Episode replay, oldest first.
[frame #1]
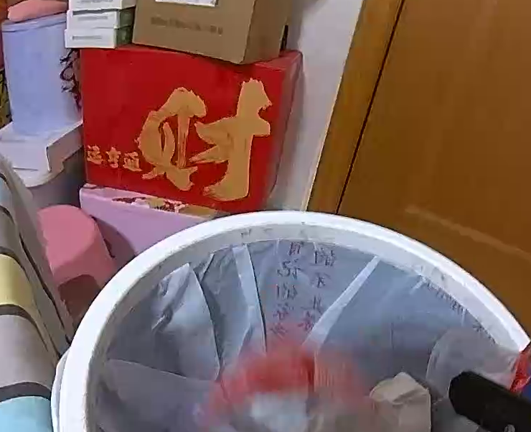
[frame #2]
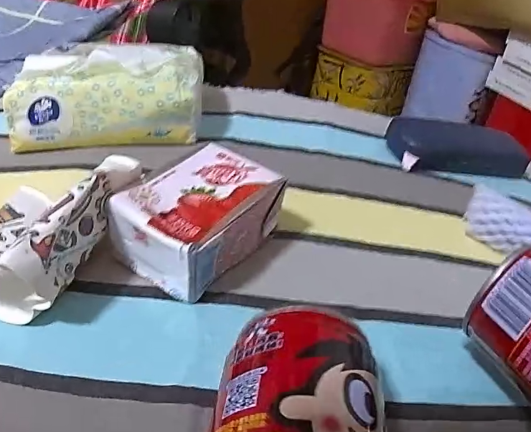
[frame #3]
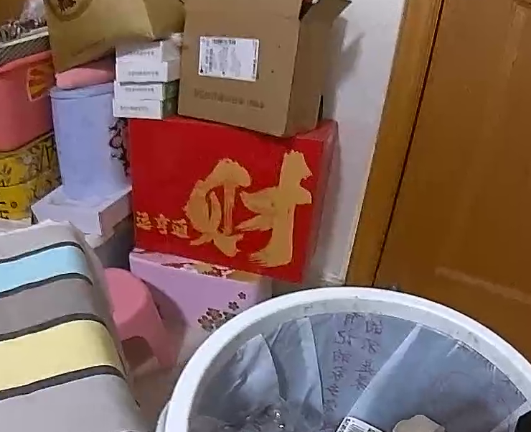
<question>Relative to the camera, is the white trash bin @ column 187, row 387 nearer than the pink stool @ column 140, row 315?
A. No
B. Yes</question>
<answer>B.</answer>
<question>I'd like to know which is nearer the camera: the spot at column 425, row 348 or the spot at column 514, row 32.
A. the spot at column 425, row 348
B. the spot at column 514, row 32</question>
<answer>A.</answer>
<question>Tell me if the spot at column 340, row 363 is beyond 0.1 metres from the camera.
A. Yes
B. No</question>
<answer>A.</answer>
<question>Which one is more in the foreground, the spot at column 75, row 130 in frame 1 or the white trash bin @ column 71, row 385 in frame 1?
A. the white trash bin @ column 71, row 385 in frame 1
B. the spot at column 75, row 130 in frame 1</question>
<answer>A.</answer>
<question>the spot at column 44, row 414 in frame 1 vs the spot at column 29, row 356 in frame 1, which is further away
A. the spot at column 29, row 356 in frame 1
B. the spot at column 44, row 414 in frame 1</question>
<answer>A.</answer>
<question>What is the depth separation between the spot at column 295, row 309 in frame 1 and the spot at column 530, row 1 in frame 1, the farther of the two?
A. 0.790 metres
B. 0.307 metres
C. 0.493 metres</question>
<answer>B.</answer>
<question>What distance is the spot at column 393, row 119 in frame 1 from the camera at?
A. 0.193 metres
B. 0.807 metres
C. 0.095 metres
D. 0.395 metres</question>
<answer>B.</answer>
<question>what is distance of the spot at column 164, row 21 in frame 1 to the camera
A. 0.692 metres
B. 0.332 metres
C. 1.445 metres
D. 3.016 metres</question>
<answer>A.</answer>
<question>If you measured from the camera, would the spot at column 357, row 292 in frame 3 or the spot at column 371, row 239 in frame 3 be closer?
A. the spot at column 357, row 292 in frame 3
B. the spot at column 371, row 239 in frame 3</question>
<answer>A.</answer>
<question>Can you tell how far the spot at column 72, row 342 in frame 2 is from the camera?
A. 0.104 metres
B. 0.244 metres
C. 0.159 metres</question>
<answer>C.</answer>
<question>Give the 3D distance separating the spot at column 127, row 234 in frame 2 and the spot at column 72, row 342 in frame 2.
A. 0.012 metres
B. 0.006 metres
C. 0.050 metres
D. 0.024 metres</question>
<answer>C.</answer>
